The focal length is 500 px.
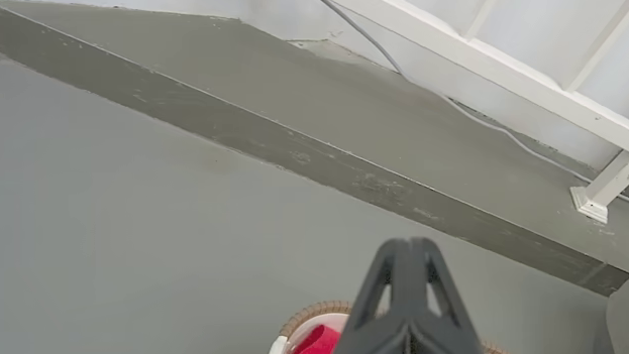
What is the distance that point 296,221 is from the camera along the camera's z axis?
70.6cm

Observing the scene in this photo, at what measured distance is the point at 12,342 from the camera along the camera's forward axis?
481 mm

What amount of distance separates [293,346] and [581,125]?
616mm

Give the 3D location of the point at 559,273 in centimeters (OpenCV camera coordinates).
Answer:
(42.9, 16.8, 80.5)

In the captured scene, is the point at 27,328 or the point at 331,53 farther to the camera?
the point at 331,53

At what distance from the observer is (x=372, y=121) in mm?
827

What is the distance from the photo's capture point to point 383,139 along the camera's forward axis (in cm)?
80.2

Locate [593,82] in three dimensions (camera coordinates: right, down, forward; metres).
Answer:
(0.578, -0.202, 0.975)

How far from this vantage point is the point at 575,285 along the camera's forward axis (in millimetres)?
813

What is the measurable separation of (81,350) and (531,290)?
0.643 meters

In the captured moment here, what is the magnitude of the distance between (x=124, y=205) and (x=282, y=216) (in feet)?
0.643

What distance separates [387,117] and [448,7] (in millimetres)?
280

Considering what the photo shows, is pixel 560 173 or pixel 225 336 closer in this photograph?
pixel 225 336

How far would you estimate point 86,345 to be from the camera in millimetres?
498

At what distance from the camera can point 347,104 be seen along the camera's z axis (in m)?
0.844

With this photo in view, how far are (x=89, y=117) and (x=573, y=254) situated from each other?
0.767m

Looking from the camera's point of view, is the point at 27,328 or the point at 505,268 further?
the point at 505,268

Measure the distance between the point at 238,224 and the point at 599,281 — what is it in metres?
0.629

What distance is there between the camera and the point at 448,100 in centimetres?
100.6

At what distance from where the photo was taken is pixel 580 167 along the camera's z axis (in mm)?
993

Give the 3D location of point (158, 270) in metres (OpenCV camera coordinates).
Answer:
(-0.175, 0.107, 0.582)
